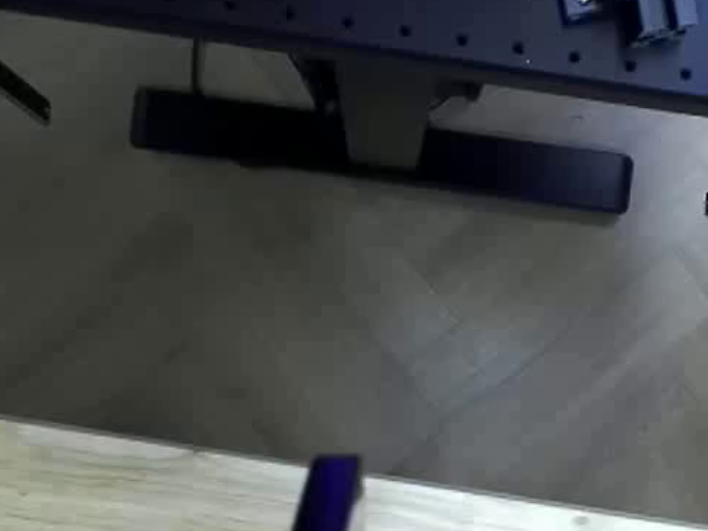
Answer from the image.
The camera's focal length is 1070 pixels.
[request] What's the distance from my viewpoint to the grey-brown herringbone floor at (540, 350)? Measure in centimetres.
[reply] around 144.6 cm
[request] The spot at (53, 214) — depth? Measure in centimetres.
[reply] around 148.1 cm
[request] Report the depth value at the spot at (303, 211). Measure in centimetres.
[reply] around 147.3 cm
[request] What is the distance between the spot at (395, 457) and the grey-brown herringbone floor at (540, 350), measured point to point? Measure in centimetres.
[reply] around 24.5 cm
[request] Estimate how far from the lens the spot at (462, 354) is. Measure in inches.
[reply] around 57.0 in
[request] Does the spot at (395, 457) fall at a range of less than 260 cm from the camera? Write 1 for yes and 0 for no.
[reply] 1
